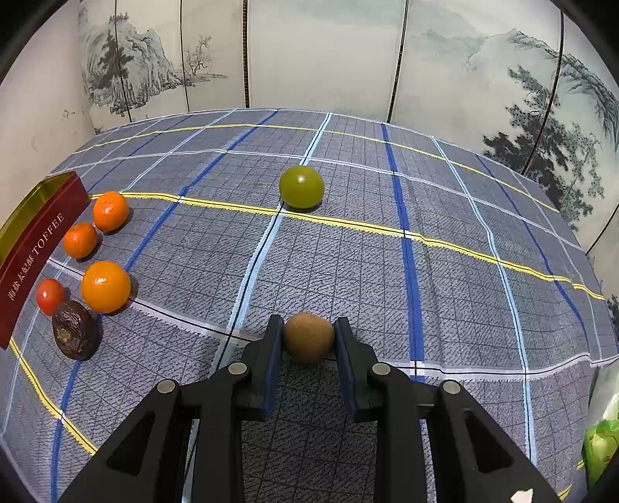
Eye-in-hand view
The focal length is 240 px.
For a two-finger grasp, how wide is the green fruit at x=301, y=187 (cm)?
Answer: Approximately 3.6 centimetres
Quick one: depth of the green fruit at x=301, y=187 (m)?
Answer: Approximately 0.176 metres
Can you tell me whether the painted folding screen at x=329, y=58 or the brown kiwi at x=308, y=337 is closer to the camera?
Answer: The brown kiwi
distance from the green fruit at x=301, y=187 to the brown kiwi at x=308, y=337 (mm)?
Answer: Approximately 116 millimetres
